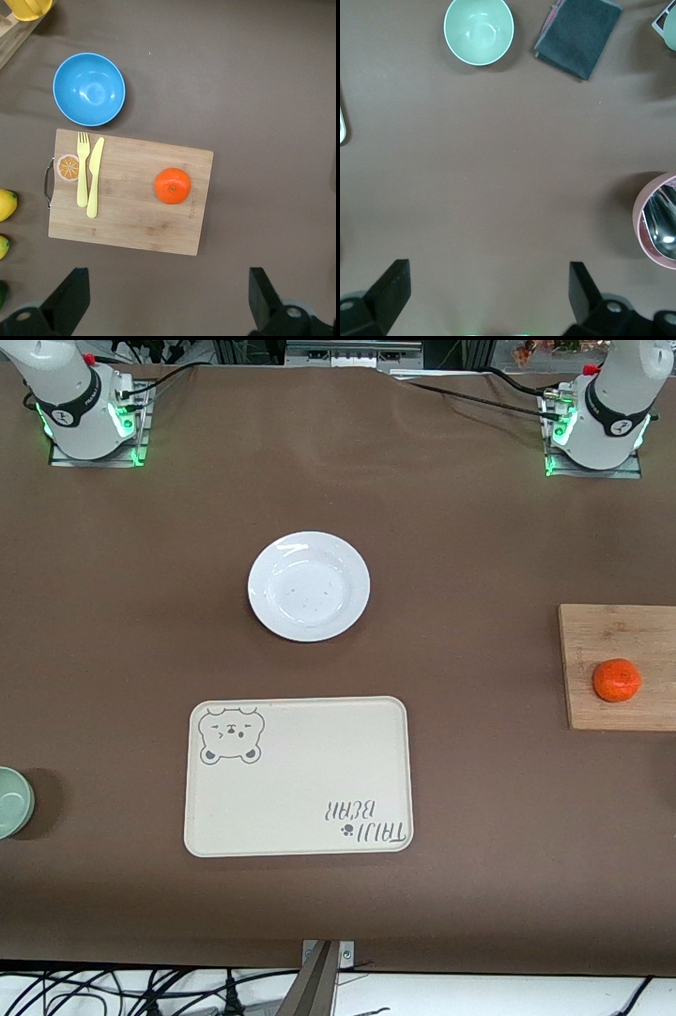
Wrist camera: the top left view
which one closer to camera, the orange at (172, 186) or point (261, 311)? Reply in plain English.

Comparing the orange at (172, 186) and point (261, 311), the smaller distance from the camera belongs to point (261, 311).

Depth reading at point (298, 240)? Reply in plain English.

Point (298, 240) lies at roughly 23.9 inches from the camera.

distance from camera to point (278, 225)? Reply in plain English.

Point (278, 225) has a depth from the camera of 23.7 inches.

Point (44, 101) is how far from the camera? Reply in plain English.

The estimated depth of point (44, 101) from the camera is 22.7 inches.

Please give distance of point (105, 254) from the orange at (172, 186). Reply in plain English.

As the crow flies, point (105, 254) to the orange at (172, 186) is 9.4 inches.

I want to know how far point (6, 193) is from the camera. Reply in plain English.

From where the picture was taken, point (6, 193) is about 22.6 inches away.

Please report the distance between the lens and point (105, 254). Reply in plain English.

The camera depth at point (105, 254) is 24.4 inches.

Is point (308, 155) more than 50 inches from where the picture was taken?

no

